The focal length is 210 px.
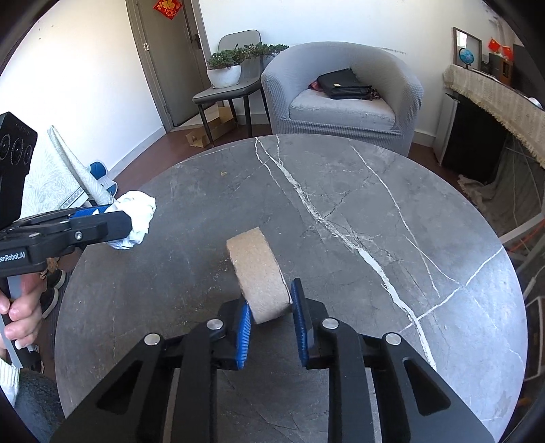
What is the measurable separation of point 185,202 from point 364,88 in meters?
1.05

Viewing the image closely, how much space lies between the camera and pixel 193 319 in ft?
0.41

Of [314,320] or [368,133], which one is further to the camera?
[368,133]

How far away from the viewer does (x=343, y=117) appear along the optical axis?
0.76 metres

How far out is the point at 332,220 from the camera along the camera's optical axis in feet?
0.54

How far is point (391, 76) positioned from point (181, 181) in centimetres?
102.6

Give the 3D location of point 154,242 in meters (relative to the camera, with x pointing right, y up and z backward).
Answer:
(-0.112, -0.012, -0.177)

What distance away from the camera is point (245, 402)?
88mm

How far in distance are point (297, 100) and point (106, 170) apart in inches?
64.24

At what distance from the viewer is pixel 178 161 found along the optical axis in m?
1.40

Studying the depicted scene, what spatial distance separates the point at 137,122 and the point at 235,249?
7.552 ft

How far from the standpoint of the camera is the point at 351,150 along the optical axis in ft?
0.75

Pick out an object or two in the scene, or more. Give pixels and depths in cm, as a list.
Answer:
- grey chair (232, 89): 99.8 cm
- grey armchair (342, 112): 75.0 cm
- cardboard tape core (259, 276): 9.8 cm
- potted plant (232, 65): 92.9 cm
- ball (136, 220): 12.2 cm
- bench (341, 218): 16.4 cm

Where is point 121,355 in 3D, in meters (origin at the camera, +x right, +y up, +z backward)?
(-0.116, -0.096, -0.107)

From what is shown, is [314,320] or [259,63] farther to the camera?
[259,63]

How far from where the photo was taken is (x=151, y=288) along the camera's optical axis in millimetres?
145

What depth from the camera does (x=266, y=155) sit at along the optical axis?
242 millimetres

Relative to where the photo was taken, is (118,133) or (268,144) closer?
(268,144)
